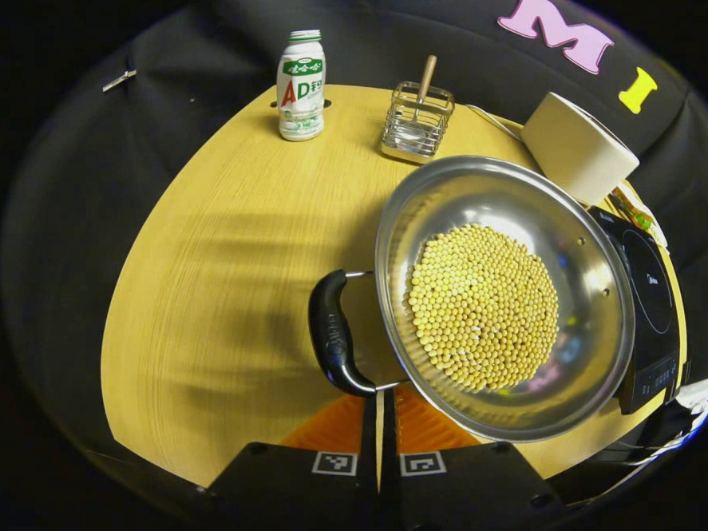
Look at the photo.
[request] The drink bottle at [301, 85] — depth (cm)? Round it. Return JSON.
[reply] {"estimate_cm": 23}
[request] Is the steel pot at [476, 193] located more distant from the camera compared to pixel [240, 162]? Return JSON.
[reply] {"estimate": false}
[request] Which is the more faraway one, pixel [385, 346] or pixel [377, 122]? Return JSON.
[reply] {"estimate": "pixel [377, 122]"}
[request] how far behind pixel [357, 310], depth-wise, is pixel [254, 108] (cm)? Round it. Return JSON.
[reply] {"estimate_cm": 15}
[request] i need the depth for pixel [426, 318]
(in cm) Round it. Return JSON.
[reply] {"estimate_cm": 21}
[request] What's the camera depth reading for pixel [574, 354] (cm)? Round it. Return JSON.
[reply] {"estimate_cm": 18}
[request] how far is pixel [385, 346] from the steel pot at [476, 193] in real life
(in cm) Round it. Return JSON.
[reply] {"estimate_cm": 20}
